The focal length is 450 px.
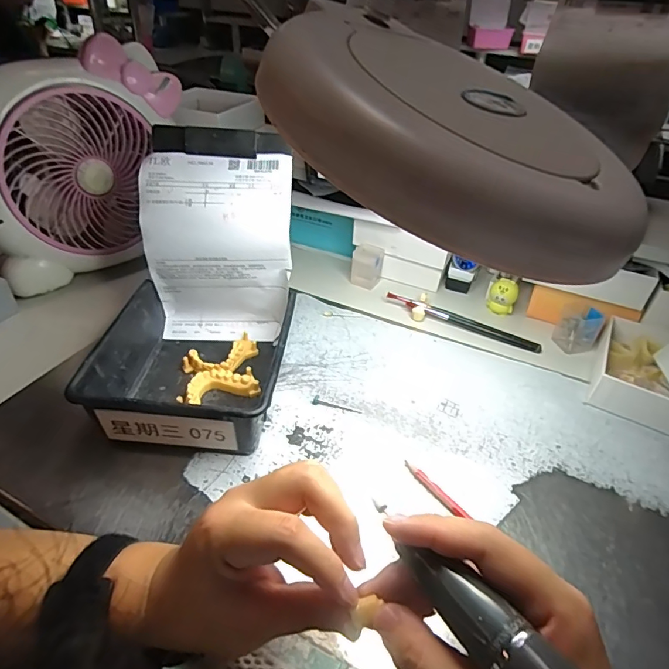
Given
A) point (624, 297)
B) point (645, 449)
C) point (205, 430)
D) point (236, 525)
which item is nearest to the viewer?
point (236, 525)

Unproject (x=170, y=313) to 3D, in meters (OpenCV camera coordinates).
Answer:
(-0.185, -0.023, 0.508)

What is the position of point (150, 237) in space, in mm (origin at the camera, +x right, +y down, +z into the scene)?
(-186, -98, 455)

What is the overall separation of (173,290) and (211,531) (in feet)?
1.067

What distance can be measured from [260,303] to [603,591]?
0.390m

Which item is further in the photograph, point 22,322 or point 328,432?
point 22,322

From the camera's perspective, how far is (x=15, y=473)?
1.190 feet

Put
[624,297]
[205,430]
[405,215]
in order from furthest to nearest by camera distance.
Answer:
[624,297] > [205,430] > [405,215]

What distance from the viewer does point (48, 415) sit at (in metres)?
0.401

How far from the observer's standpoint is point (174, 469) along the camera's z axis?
1.240ft

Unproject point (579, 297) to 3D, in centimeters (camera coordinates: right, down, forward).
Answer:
(29.5, -4.5, 54.2)

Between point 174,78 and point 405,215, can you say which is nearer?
point 405,215

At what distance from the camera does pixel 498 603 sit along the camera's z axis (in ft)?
0.604

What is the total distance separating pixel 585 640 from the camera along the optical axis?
18.0 cm

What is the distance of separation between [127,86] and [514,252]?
537 millimetres

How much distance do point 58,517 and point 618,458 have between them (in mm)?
472

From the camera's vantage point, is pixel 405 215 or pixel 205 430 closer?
pixel 405 215

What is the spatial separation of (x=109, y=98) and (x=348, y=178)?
0.485m

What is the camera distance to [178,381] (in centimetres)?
45.7

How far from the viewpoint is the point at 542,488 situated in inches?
14.89

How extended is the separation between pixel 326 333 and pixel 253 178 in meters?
0.190

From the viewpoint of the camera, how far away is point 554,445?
0.415 meters

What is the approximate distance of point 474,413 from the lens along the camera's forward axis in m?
0.441
